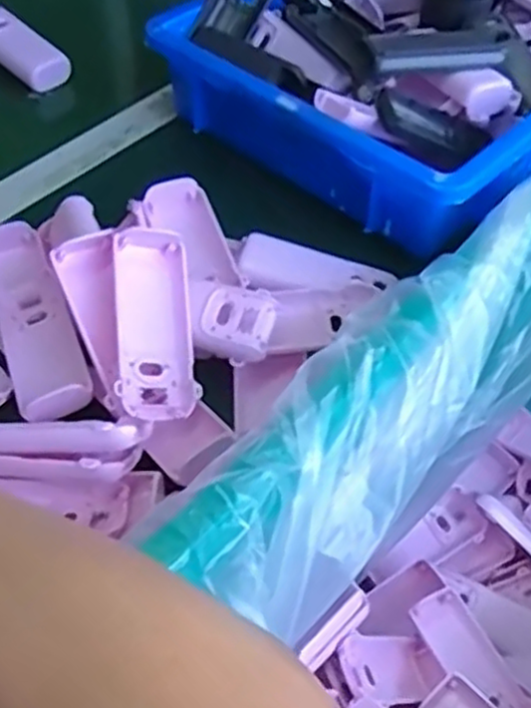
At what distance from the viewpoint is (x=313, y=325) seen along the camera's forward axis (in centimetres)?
46.5

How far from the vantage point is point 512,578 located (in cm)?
60.2

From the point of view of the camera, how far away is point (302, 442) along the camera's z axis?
359 millimetres

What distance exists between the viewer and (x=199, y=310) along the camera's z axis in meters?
0.437

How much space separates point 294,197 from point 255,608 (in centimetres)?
44.4

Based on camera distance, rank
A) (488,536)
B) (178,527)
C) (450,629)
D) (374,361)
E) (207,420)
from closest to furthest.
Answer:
(178,527) < (374,361) < (207,420) < (450,629) < (488,536)

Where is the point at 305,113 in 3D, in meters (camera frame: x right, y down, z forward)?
(0.026, -0.159, 0.509)

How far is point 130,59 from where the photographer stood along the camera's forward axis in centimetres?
116.0

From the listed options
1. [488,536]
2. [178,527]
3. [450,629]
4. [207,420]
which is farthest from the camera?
[488,536]

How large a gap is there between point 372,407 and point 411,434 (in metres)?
0.025

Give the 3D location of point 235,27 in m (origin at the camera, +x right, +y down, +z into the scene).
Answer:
(-0.024, -0.256, 0.601)

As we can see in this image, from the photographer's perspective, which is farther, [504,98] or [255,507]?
[504,98]

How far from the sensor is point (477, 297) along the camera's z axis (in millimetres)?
431

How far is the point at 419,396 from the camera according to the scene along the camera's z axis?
1.268 feet

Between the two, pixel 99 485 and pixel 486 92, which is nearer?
pixel 99 485

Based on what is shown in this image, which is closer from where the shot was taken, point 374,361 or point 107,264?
point 374,361

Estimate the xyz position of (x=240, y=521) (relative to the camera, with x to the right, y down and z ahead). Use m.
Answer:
(-0.011, 0.074, 0.332)

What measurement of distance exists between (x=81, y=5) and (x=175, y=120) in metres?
0.543

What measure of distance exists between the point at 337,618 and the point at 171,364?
194mm

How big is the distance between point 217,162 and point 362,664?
1.405 feet

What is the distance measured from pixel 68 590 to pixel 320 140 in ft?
1.156

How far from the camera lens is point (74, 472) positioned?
0.374m

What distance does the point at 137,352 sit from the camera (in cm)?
41.9
